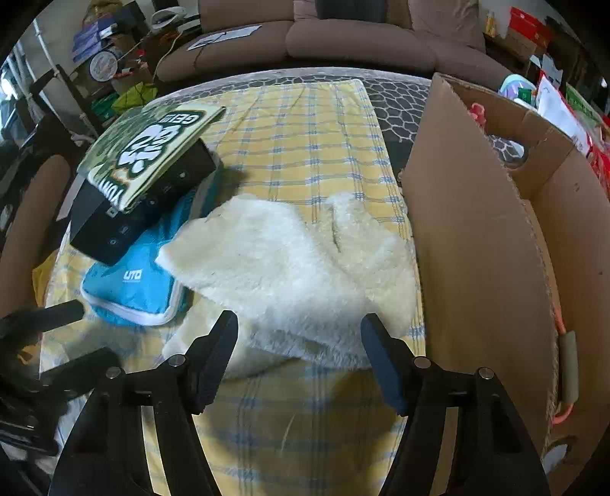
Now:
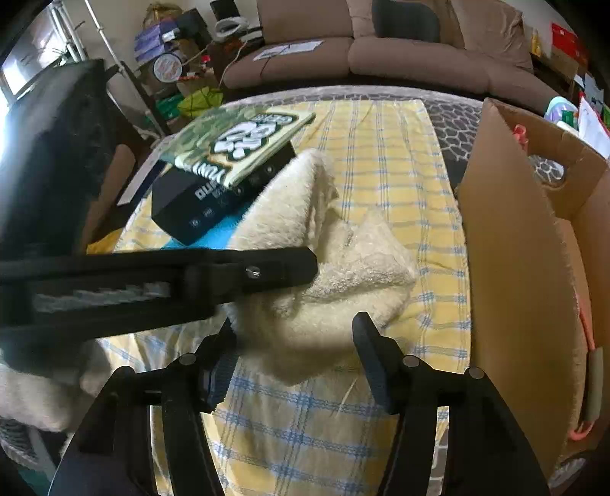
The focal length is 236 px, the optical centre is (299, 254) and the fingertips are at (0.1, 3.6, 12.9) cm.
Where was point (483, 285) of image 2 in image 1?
[435, 283]
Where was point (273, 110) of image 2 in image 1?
[183, 107]
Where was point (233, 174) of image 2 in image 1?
[130, 193]
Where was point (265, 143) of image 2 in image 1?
[165, 151]
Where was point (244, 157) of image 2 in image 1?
[143, 170]
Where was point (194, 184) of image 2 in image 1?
[104, 202]
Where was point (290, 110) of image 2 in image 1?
[206, 104]
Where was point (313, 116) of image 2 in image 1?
[222, 110]
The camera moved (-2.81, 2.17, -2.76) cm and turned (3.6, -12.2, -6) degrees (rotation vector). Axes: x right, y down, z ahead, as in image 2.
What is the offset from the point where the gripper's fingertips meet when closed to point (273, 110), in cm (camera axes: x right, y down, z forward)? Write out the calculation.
Match in image 1: (183, 107)
Lens distortion: too large to triangulate
Depth ≈ 23.2 cm
Right of the camera ≈ -3.0 cm
Down from the camera ≈ -16.4 cm
Offset = (right, down, depth) - fingertips = (-3.0, -16.4, 23.2) - (0.1, 3.6, 12.9) = (-3.1, -20.0, 10.3) cm
Between the fingers? no
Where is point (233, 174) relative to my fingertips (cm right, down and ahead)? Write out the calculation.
Match in image 1: (130, 193)
Lens distortion: too large to triangulate
Depth ≈ 18.4 cm
Right of the camera ≈ -5.5 cm
Down from the camera ≈ -6.7 cm
Offset = (right, down, depth) - fingertips = (-5.5, -6.7, 18.4) - (0.1, 3.6, 12.9) = (-5.6, -10.3, 5.5) cm
Between the fingers? no
